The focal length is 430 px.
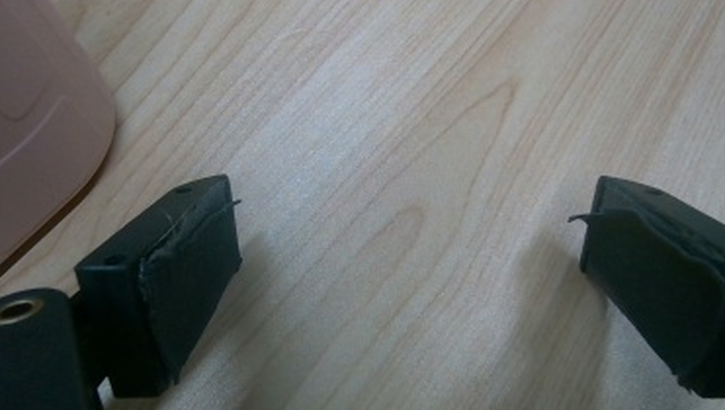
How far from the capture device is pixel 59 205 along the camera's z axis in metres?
0.106

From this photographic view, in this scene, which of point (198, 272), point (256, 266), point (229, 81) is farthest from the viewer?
point (229, 81)

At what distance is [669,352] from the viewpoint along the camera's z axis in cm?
6.8

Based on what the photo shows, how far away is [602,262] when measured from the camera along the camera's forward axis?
0.278 feet

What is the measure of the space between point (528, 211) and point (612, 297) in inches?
1.14

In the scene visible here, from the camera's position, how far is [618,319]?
9.4 centimetres

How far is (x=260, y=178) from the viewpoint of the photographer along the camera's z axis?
0.112m

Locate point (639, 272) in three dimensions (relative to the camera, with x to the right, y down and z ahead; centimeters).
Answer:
(5.0, 1.2, 7.4)

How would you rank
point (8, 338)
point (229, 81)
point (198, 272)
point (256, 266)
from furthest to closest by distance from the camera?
point (229, 81) → point (256, 266) → point (198, 272) → point (8, 338)

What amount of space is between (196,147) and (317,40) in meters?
0.049

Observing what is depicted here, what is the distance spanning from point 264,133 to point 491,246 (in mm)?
67

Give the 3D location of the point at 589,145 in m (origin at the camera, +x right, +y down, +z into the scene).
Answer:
(0.062, -0.016, 0.113)

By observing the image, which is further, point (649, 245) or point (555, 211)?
point (555, 211)

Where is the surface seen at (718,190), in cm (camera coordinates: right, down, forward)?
(9.3, -0.4, 10.7)

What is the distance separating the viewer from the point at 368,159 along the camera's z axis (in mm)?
113

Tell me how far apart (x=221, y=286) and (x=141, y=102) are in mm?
66

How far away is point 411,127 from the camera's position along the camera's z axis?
117mm

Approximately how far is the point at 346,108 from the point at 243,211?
4.0 centimetres

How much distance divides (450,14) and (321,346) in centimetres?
10.7

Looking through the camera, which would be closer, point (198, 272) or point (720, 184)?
point (198, 272)

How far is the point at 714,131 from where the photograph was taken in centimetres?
11.4

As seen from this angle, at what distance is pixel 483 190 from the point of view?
108 millimetres

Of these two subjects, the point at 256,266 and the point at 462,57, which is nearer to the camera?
the point at 256,266
